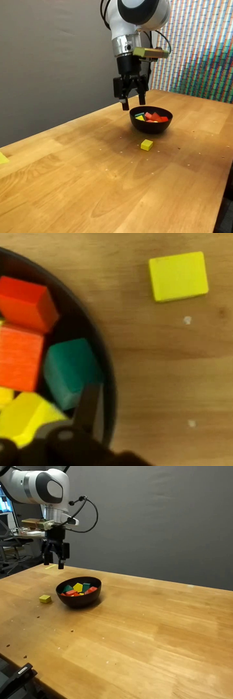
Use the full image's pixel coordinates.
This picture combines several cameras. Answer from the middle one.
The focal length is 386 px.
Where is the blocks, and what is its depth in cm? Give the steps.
Location: (18, 357)
Edge pixels: (11, 388), (23, 328)
Span in pixels = sqrt((23 - 11)^2 + (388 - 328)^2) = 61 px
Actual span ≈ 3.7 cm
Distance from the camera = focal length * actual span / span in pixels = 386 * 3.7 / 61 = 23.4 cm
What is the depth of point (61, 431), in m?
0.113
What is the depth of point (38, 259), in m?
0.273
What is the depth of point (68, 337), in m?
0.249
